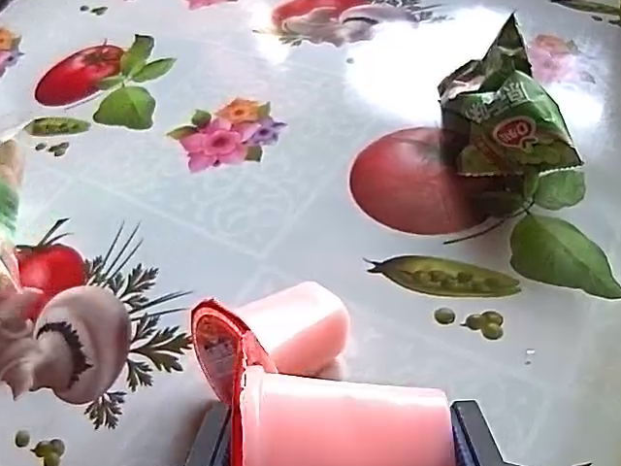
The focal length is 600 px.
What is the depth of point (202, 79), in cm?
33.1
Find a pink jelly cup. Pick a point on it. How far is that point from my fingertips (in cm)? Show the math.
Where the fingertips would meet: at (343, 427), depth ≈ 12.9 cm
Pink jelly cup: at (300, 328), depth ≈ 18.5 cm
Ahead = object depth − fingertip depth = 18.5 − 12.9 = 5.6 cm
Right of the fingertips ≈ -1.3 cm
Down from the fingertips ≈ -1.6 cm
Total distance = √(ahead² + right² + down²) = √(5.6² + (-1.3)² + (-1.6)²) = 6.0 cm
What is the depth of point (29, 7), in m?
0.40
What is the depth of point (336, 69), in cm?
32.2
